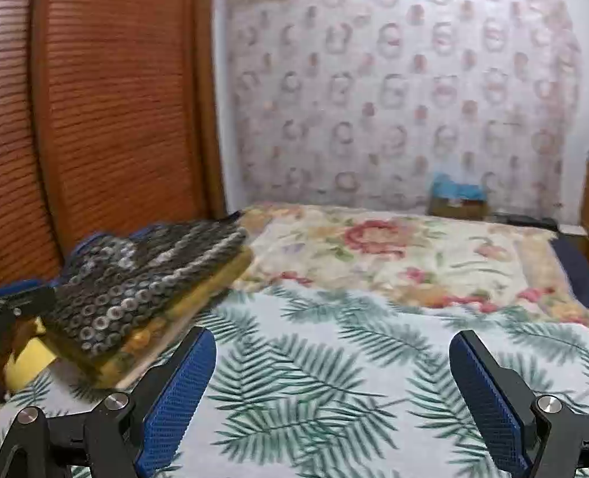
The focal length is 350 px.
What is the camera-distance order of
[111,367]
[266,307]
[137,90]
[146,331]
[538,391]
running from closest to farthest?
[538,391] < [111,367] < [146,331] < [266,307] < [137,90]

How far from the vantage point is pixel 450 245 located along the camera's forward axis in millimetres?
1186

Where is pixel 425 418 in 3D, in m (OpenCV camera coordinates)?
(0.114, 0.164, 0.265)

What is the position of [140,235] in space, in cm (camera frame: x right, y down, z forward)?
(-25.3, -0.6, 52.6)

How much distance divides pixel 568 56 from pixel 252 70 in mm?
2035

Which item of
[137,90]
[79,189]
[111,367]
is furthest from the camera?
[137,90]

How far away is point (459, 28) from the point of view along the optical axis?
1566 millimetres

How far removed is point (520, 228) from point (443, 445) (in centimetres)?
135.4

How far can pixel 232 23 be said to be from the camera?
202.4 centimetres

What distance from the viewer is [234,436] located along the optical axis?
10.65 inches

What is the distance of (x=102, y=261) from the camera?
40.2 centimetres

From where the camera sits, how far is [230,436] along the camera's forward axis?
271 mm

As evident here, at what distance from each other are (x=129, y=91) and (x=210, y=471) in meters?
1.14

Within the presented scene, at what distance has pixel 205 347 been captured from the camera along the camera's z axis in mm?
114

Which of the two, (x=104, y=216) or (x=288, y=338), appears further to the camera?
(x=104, y=216)

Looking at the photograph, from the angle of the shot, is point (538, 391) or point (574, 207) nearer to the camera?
point (538, 391)

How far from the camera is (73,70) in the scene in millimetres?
759

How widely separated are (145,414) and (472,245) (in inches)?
50.70

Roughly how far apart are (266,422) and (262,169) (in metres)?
2.20

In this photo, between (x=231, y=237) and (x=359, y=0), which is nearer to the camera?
(x=231, y=237)

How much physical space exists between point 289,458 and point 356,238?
108.3 centimetres

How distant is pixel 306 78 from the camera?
2021 millimetres

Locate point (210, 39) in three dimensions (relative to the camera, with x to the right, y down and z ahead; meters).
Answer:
(-0.603, -1.336, 2.006)
